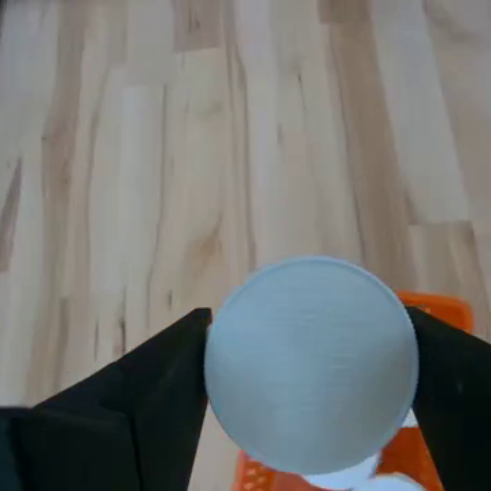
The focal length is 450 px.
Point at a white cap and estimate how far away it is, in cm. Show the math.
Position in the image: (313, 349)
Endpoints: (205, 365), (417, 365)
Size in pixels = 417 - 205 = 212 px
True size ≈ 4.4 cm
Distance = focal length × true size / size in pixels = 450 × 4.4 / 212 = 9.3 cm
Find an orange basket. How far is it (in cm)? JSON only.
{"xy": [405, 460], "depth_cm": 23.1}
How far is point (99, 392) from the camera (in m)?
0.065
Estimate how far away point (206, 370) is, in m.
0.091
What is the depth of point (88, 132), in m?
0.378
